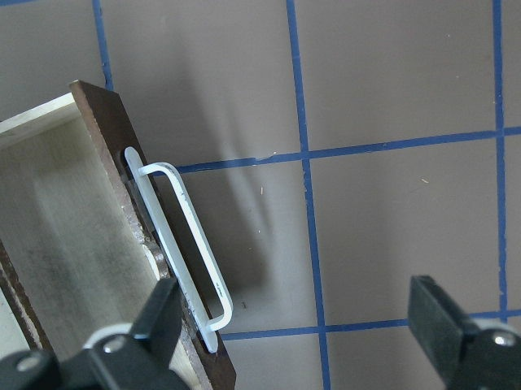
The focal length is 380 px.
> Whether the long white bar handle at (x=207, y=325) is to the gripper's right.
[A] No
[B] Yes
A
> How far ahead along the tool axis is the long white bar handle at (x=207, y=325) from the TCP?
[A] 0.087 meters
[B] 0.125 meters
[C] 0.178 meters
C
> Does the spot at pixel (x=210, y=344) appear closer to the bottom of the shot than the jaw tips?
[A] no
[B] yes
B
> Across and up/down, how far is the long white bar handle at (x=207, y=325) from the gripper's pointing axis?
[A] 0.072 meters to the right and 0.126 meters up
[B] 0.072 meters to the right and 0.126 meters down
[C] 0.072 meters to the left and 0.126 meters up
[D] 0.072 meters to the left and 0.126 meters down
D
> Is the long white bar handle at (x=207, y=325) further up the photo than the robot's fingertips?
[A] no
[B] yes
A
